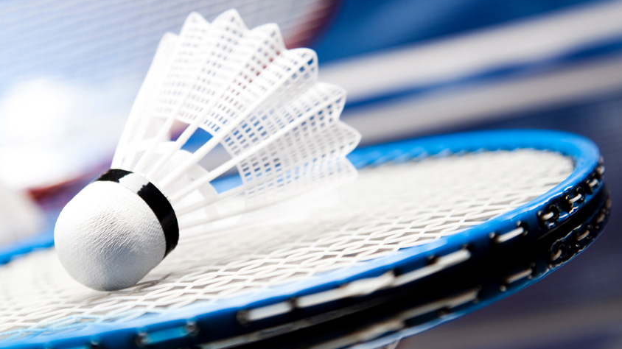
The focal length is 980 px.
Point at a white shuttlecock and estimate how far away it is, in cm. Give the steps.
Pixel: (218, 113)
Edges: (64, 265), (316, 58)
Size in pixels = sqrt((316 - 64)^2 + (265 - 58)^2) = 326 px
Physical size: about 8.8 cm
Depth = focal length * physical size / size in pixels = 980 * 8.8 / 326 = 26.5 cm
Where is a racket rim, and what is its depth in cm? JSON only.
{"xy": [239, 304], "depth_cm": 19.4}
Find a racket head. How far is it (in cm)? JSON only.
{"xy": [245, 304], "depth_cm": 19.4}
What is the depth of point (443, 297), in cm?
21.2
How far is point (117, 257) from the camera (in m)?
0.227
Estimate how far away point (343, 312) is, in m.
0.203
